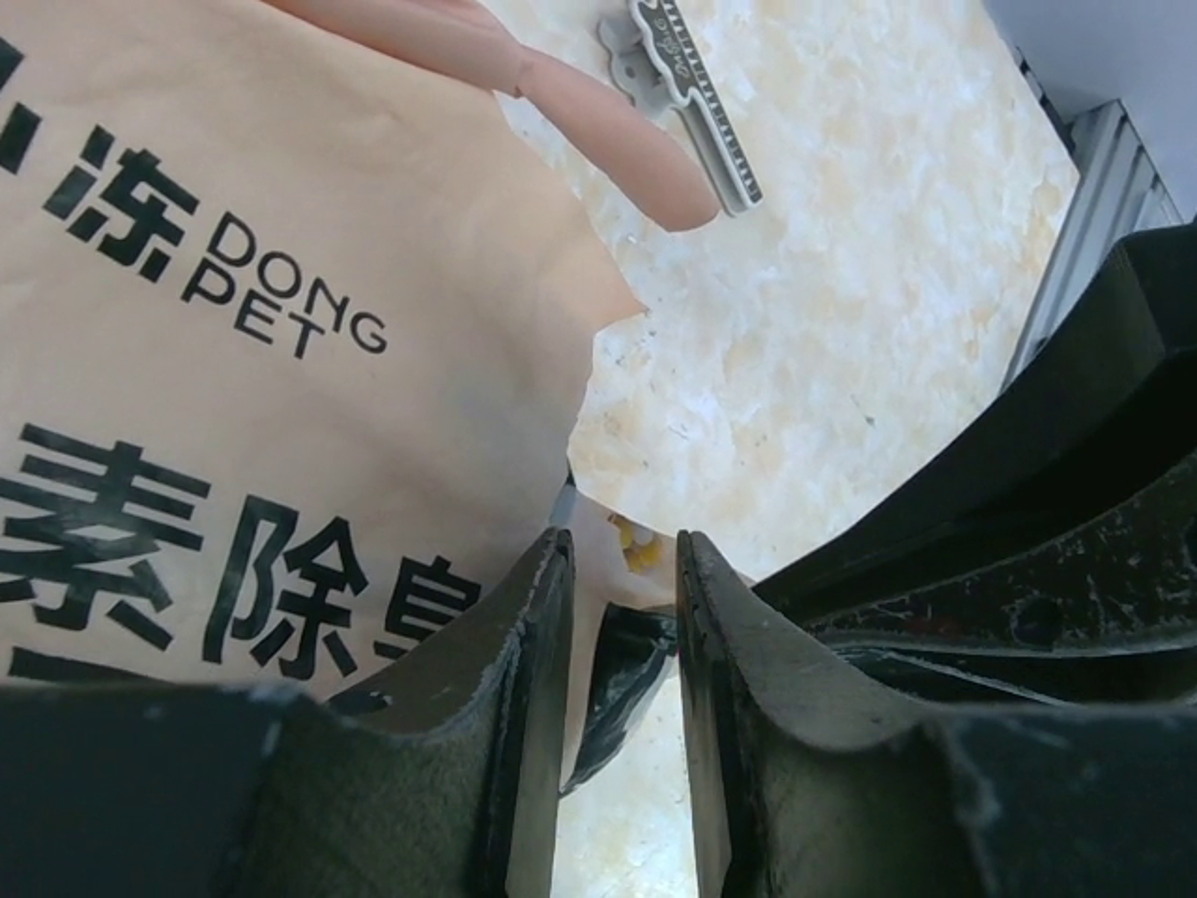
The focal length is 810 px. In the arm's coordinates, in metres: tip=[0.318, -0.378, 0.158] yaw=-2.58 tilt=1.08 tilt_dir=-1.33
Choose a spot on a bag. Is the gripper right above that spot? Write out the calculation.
Bag: at (227, 289)
Going straight down, the gripper lands at: (609, 553)
Gap right in the picture ≈ -0.070 m
Gap up in the picture ≈ 0.036 m
Picture right, in the arm's axes = (cos(yaw), sin(yaw)) = (cos(-2.58), sin(-2.58)) = (-0.846, -0.533)
Picture up, in the arm's axes = (-sin(yaw), cos(yaw)) = (0.533, -0.846)
Move = gap right × picture right + gap up × picture up = -0.070 × (-0.846, -0.533) + 0.036 × (0.533, -0.846) = (0.078, 0.007) m
Target = tip + move = (0.318, -0.378) + (0.078, 0.007) = (0.396, -0.371) m
Length of the move = √(0.078² + 0.007²) = 0.078 m
Lined up (within 0.02 m)? 0.078 ≥ 0.02, so no
